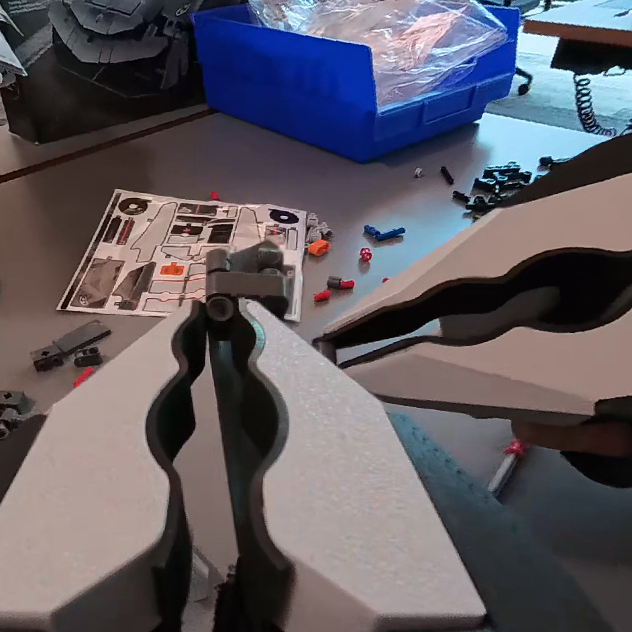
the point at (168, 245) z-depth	39.5 centimetres
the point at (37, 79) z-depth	55.5 centimetres
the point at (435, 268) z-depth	15.8 centimetres
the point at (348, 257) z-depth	40.8 centimetres
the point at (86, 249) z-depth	40.2 centimetres
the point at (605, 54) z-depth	160.6 centimetres
